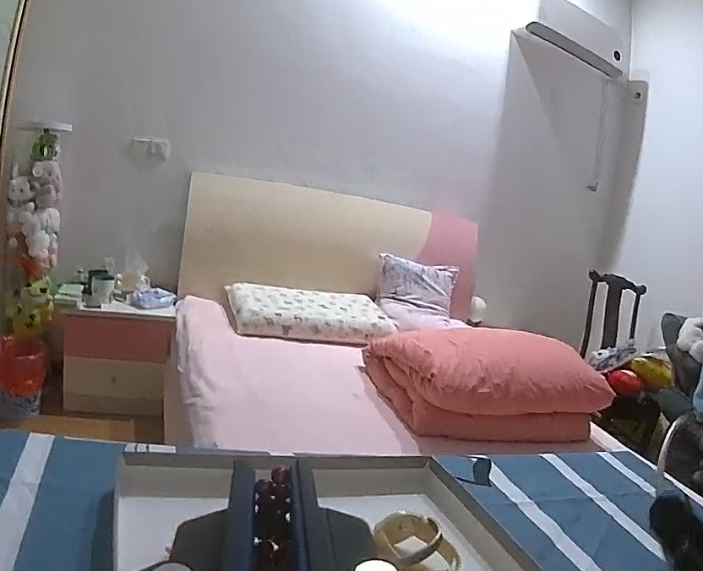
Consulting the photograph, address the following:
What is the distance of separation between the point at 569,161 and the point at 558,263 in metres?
0.622

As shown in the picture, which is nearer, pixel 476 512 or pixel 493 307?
pixel 476 512

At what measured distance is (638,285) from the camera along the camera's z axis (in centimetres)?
286.6

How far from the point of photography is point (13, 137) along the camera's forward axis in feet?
6.024

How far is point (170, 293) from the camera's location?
211.2cm

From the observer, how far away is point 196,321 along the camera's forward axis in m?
1.953

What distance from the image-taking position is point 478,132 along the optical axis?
2.664 meters

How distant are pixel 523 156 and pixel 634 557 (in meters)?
2.642

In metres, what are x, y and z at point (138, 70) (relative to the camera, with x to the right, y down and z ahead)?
(-0.902, -0.984, 2.028)

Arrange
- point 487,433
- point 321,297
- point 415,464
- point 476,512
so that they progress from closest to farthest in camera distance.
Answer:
point 476,512, point 415,464, point 487,433, point 321,297

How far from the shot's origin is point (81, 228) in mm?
2067

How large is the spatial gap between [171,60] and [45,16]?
25.39 inches

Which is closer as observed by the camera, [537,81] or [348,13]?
[348,13]

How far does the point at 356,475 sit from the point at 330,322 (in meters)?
1.524

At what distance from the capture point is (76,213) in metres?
2.047

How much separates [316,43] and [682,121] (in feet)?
7.185

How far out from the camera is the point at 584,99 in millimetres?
2892

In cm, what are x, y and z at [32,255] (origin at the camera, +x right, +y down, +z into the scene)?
(-127.9, -15.4, 182.2)

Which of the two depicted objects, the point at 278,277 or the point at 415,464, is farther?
the point at 278,277

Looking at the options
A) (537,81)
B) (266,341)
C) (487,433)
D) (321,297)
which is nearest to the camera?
(487,433)

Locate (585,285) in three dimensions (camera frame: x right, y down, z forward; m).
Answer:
(1.518, -0.033, 3.128)

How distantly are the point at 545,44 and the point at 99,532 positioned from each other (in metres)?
3.213

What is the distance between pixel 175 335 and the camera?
6.253ft
